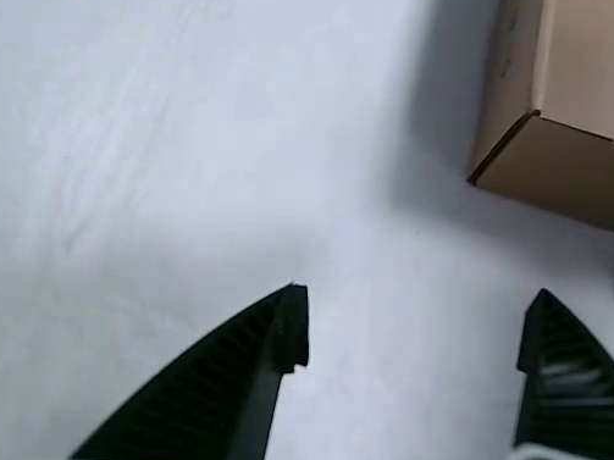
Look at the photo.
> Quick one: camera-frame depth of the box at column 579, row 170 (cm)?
The depth is 19.0 centimeters.
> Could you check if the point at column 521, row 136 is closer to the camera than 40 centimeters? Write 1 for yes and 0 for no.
1
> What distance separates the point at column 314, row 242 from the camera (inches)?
It's 8.0 inches away.
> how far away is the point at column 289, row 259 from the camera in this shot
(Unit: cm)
Estimated at 19.9 centimeters.
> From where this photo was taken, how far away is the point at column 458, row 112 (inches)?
About 9.3 inches.
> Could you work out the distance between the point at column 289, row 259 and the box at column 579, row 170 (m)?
It comes to 0.107 meters.
